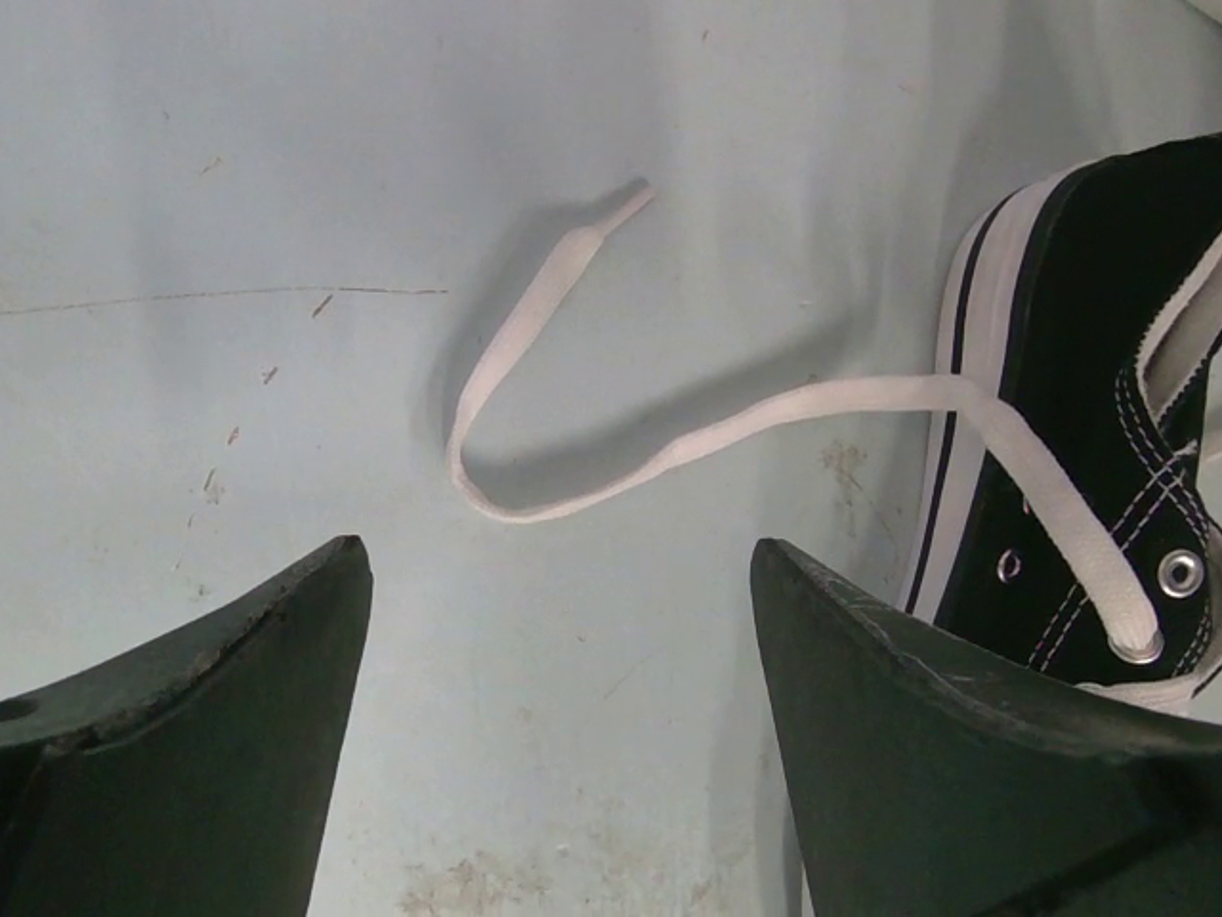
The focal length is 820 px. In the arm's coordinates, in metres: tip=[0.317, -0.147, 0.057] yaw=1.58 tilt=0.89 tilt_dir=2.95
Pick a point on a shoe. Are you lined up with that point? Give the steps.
Shoe: at (1074, 572)
Going straight down, the gripper lands at: (505, 531)
Gap right in the image ≈ 0.120 m
Gap up in the image ≈ -0.008 m
Image right, in the arm's axes = (cos(yaw), sin(yaw)) = (cos(1.58), sin(1.58)) = (-0.009, 1.000)
Image up, in the arm's axes = (-sin(yaw), cos(yaw)) = (-1.000, -0.009)
Move = gap right × image right + gap up × image up = 0.120 × (-0.009, 1.000) + (-0.008) × (-1.000, -0.009) = (0.007, 0.120) m
New position = tip + move = (0.317, -0.147) + (0.007, 0.120) = (0.324, -0.027) m
Length of the move = √(0.007² + 0.120²) = 0.120 m
Lined up (within 0.02 m)? 0.120 ≥ 0.02, so no
